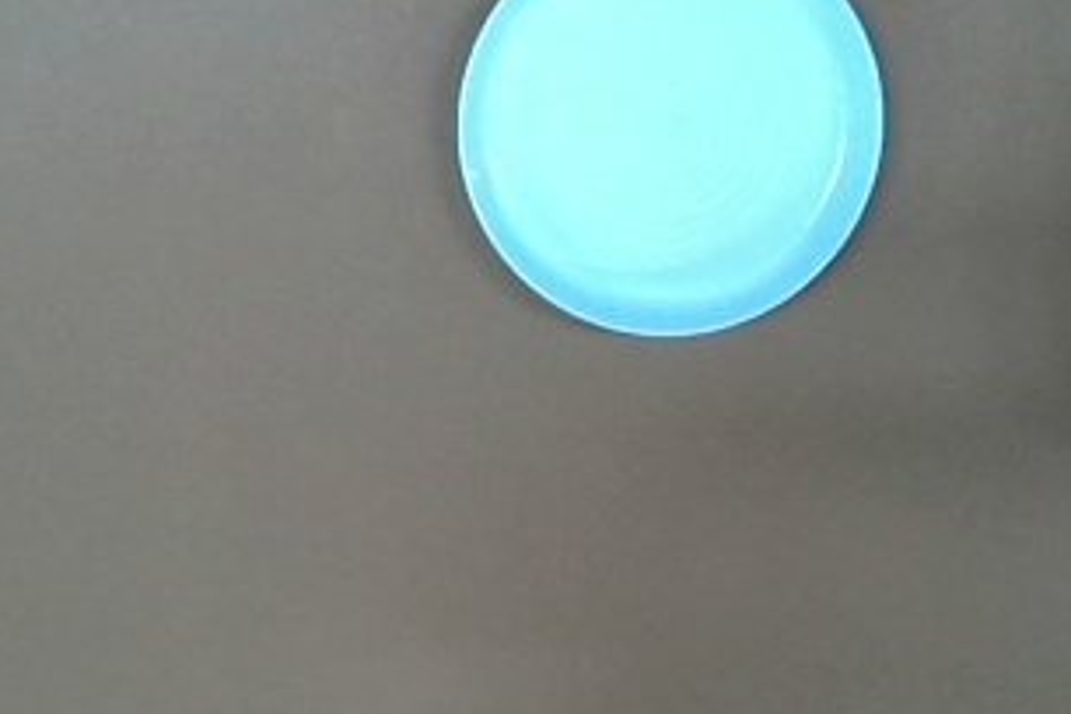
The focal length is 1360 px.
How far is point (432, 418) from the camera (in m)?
0.648
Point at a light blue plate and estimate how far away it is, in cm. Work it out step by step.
Position in the image: (670, 110)
Endpoints: (460, 124), (883, 124)
Size in pixels = 883 - 460 = 423 px
Physical size: about 18.6 cm
Distance = focal length * physical size / size in pixels = 1360 * 18.6 / 423 = 59.8 cm
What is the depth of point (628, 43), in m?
0.603
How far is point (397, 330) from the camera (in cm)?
64.1
